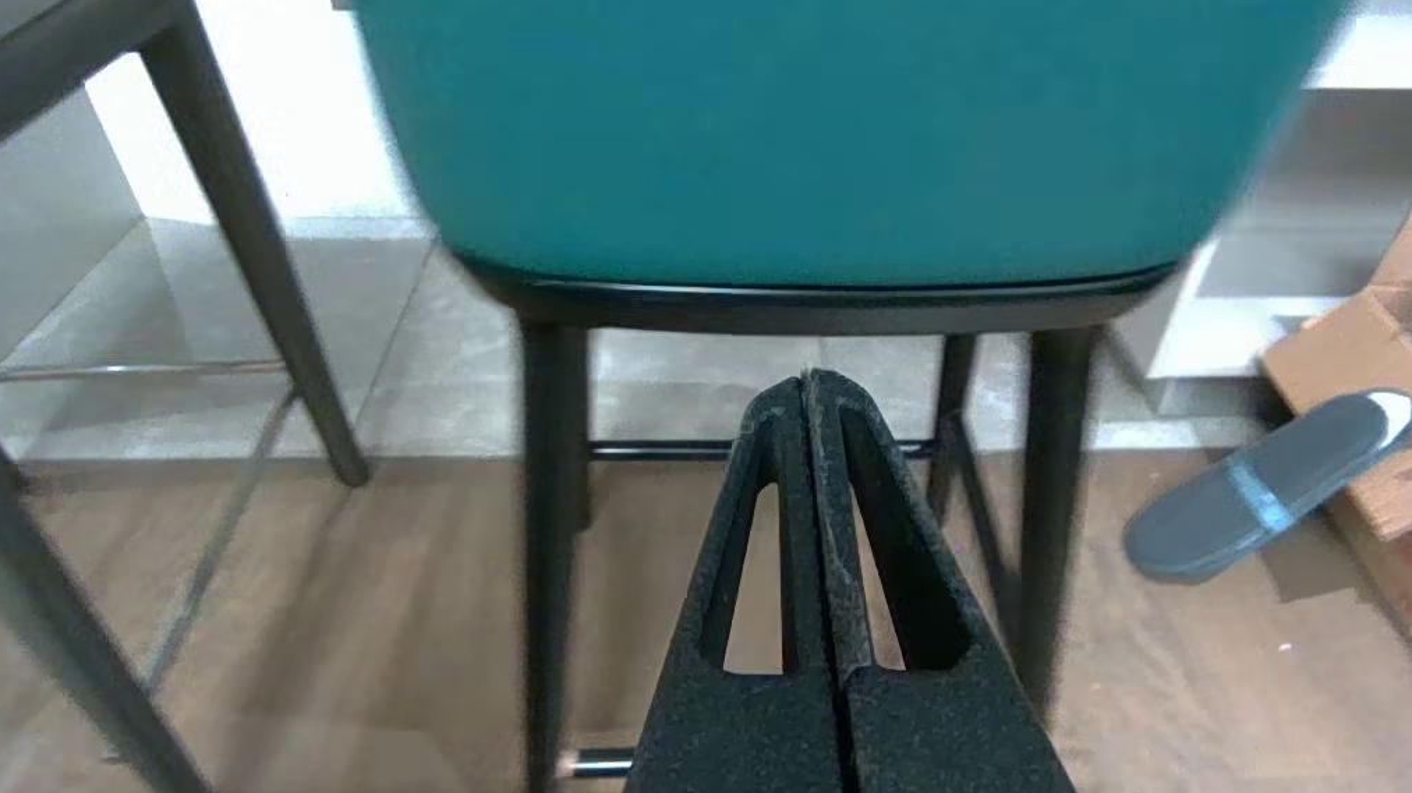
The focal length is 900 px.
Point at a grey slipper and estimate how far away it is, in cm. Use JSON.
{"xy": [1270, 485], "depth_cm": 93.5}
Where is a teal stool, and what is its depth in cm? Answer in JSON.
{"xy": [814, 96], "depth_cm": 30.3}
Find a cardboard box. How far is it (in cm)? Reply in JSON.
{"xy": [1343, 356], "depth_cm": 99.2}
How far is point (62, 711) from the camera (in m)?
0.842
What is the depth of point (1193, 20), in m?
0.291
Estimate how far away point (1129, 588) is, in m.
0.983
